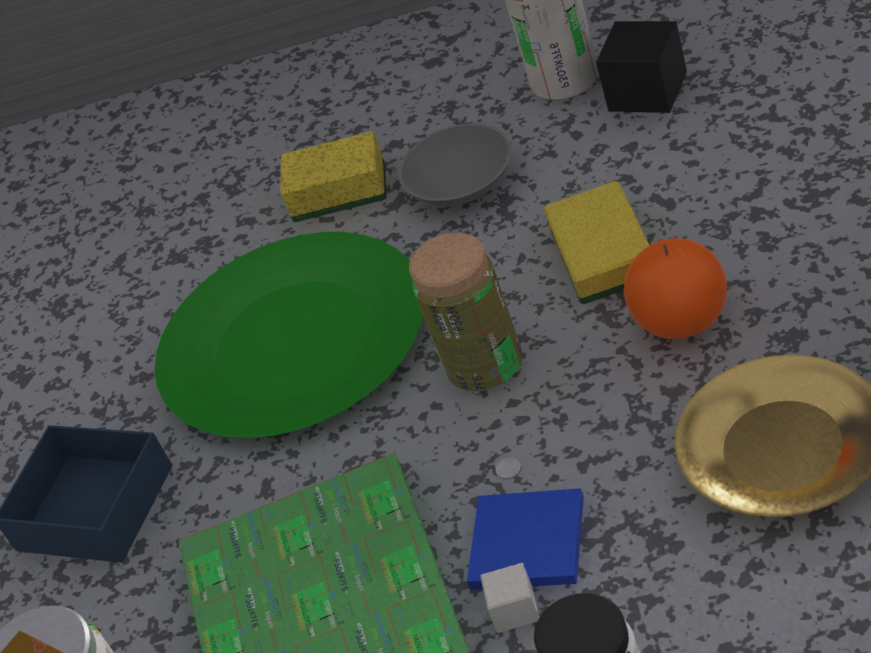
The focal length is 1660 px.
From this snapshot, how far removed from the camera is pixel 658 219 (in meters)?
1.383

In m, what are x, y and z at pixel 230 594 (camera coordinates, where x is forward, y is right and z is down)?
(1.192, -0.147, 0.193)

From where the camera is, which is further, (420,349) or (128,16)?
(128,16)

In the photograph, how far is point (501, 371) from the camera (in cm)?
128.3

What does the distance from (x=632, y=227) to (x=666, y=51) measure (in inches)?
7.91

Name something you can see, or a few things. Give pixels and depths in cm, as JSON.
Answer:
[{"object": "sponge", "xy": [596, 239], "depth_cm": 134.4}, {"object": "tile", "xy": [528, 536], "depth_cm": 117.3}]

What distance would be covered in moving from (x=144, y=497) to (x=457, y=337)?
27.8 centimetres

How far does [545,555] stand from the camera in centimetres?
115.6

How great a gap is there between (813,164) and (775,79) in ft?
0.411

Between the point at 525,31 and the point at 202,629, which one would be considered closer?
the point at 202,629

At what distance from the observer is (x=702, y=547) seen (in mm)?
1137

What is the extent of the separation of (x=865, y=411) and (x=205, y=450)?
0.518 m

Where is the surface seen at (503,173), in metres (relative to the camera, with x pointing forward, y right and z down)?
(1.447, 0.060, -0.134)

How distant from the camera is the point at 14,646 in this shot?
96.9 centimetres

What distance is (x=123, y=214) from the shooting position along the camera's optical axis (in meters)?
1.595

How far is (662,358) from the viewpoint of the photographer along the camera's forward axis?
4.171 ft

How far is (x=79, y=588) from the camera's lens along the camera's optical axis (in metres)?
1.268

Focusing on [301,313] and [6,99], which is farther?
[6,99]
